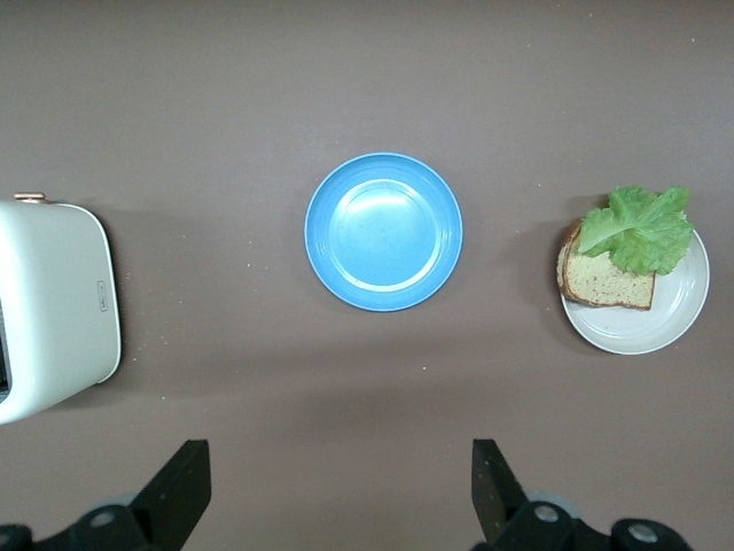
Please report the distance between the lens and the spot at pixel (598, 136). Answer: 58.0 centimeters
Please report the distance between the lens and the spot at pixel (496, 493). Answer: 11.9 centimeters
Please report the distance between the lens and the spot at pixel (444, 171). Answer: 57.8 centimeters
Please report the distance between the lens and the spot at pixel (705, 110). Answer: 58.0 centimeters
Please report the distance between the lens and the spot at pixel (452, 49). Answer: 56.4 centimeters
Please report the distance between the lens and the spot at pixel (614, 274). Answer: 56.5 centimeters
